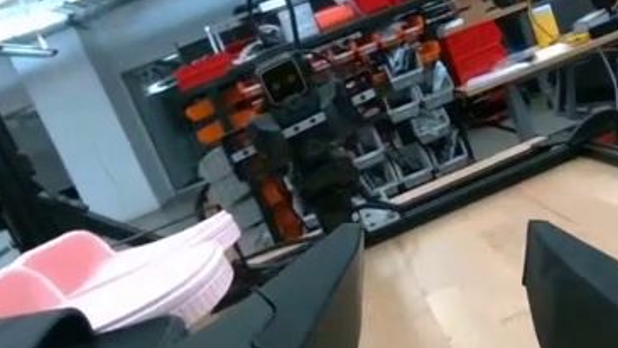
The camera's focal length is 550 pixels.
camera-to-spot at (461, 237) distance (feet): 2.2
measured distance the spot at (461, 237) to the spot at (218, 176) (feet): 7.8
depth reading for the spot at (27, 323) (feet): 0.9
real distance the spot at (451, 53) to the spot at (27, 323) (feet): 8.2
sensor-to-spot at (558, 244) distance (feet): 0.3
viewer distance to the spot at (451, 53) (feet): 8.3
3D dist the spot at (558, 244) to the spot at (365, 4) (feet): 7.9
